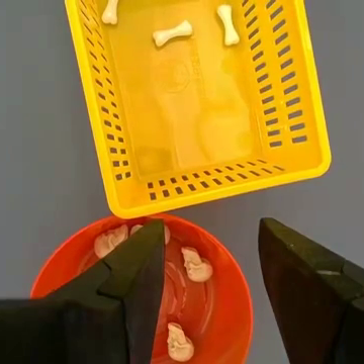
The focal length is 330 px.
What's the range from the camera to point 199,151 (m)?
I'd say 0.212 meters.

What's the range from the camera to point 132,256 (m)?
I'd say 0.076 meters.

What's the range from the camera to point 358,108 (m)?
I'd say 0.224 meters.

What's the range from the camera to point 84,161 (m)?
I'd say 0.209 meters.

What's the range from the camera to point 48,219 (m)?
I'd say 0.207 meters.

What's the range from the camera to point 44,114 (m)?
I'd say 0.206 meters.

